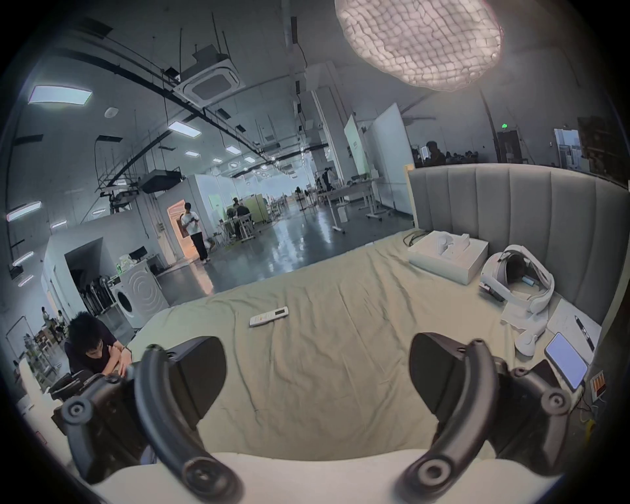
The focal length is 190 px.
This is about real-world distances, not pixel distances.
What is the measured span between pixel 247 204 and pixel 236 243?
1750 millimetres

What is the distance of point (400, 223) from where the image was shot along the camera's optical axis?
278.8cm

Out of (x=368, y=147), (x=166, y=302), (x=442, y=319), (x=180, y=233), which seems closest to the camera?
(x=442, y=319)

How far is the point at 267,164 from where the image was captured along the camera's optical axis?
6.479 metres

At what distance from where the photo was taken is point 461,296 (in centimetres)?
44.6

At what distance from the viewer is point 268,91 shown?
455.7 centimetres

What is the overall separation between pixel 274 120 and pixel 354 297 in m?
7.855

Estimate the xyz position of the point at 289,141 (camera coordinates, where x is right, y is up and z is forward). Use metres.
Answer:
(-1.028, 4.458, 6.632)

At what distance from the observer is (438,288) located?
52.0cm

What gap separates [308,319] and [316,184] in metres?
6.361

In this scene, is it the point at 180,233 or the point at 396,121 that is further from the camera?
the point at 180,233

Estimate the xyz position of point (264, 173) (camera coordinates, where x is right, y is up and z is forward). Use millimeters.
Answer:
(-1921, 2998, 6553)

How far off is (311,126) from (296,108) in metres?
0.910

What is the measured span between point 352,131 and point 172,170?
6.678 m

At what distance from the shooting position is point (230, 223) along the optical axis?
20.253 feet

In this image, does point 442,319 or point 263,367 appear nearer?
point 442,319

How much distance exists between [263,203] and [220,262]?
10.214 feet

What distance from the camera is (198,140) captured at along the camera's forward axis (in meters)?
5.223

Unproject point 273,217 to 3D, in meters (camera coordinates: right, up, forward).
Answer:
(-1.506, 1.250, 6.579)

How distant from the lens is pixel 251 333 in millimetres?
616

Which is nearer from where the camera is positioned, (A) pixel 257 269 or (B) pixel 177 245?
(A) pixel 257 269

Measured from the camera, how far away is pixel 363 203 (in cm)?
508.3

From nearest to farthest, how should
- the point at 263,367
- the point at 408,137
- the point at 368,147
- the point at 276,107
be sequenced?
the point at 263,367 < the point at 408,137 < the point at 368,147 < the point at 276,107
